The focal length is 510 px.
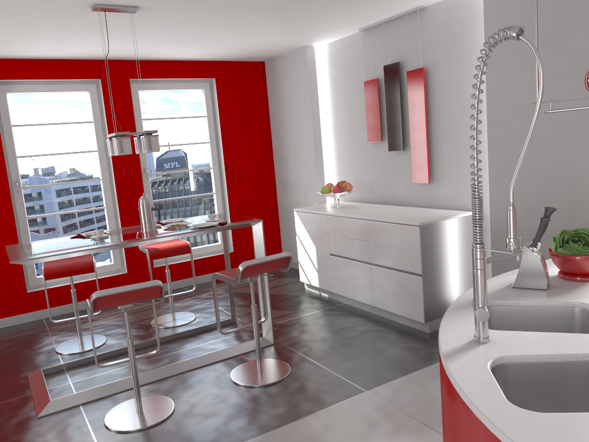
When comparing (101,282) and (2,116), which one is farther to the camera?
(101,282)

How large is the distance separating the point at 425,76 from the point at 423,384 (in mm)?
2633

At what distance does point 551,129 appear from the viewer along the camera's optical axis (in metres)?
3.33

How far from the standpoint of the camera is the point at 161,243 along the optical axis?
478cm

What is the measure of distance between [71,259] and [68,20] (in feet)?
6.28

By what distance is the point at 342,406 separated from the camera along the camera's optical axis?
300 centimetres

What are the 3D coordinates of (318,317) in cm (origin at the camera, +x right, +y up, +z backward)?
(21, -86, -457)

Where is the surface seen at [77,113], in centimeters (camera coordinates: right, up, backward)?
(-229, 114, -540)

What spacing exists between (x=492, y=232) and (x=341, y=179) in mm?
2173

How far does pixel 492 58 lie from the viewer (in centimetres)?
363

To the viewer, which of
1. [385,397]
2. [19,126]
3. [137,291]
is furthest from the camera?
[19,126]

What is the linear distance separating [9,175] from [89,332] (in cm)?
182

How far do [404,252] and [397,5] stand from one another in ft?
6.67

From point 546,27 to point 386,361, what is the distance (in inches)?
95.7

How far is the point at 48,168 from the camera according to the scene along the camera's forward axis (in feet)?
17.4

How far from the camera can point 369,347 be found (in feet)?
12.5

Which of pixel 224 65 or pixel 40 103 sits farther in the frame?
pixel 224 65

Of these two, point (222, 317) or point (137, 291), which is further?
point (222, 317)

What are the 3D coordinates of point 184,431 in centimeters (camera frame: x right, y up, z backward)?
(-62, -119, -288)

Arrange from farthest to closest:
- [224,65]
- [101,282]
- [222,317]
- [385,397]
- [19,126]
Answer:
1. [224,65]
2. [101,282]
3. [19,126]
4. [222,317]
5. [385,397]

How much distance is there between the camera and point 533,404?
1.48 metres

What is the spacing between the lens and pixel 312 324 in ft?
14.5

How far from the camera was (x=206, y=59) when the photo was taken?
589cm
